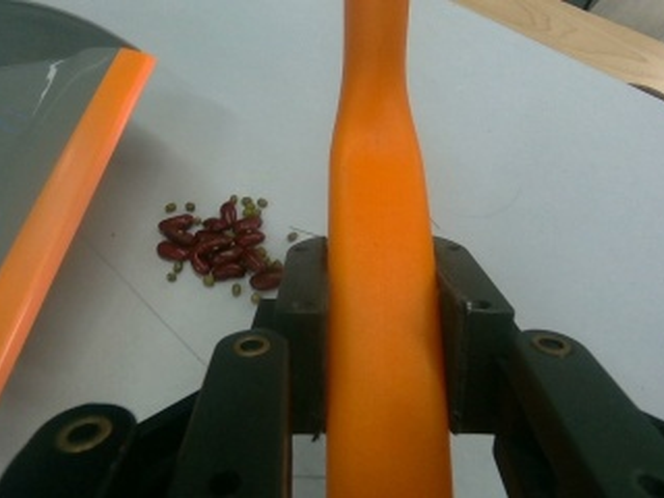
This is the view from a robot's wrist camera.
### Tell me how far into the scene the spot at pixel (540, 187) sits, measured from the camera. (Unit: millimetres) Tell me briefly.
Seen from the camera, the spot at pixel (540, 187) lies at a depth of 241 mm.

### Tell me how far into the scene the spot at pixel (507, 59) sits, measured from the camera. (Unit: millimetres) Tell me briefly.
Seen from the camera, the spot at pixel (507, 59) lies at a depth of 297 mm.

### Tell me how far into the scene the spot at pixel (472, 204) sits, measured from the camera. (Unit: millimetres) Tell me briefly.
Seen from the camera, the spot at pixel (472, 204) lies at a depth of 234 mm.

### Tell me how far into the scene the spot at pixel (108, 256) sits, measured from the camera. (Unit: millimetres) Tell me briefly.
Seen from the camera, the spot at pixel (108, 256) lies at a depth of 216 mm.

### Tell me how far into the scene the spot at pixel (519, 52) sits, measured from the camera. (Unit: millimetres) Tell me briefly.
Seen from the camera, the spot at pixel (519, 52) lies at a depth of 300 mm.

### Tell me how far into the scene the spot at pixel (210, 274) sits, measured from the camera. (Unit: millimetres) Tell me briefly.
Seen from the camera, the spot at pixel (210, 274) lies at a depth of 208 mm.

